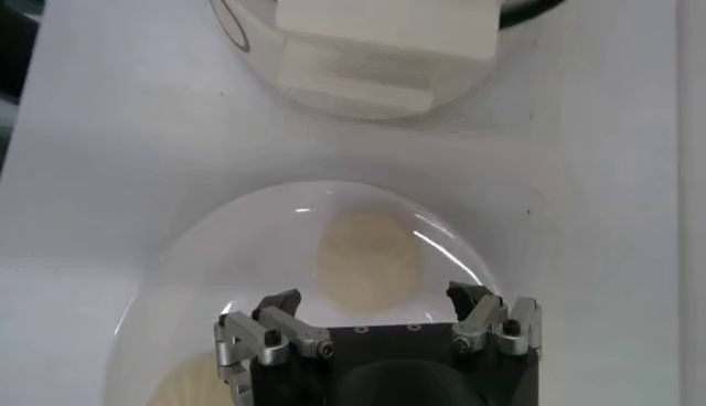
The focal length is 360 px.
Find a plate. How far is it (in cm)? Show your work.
Pixel: (243, 256)
Opposite edges: (124, 319), (453, 228)
Size in the image = √((453 - 124)² + (319 - 228)²) = 341 px
Real size ≈ 27.7 cm
Depth = focal length · real size / size in the image = 360 · 27.7 / 341 = 29.2 cm
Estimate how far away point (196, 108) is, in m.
0.313
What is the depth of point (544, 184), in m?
0.350
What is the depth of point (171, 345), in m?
0.282
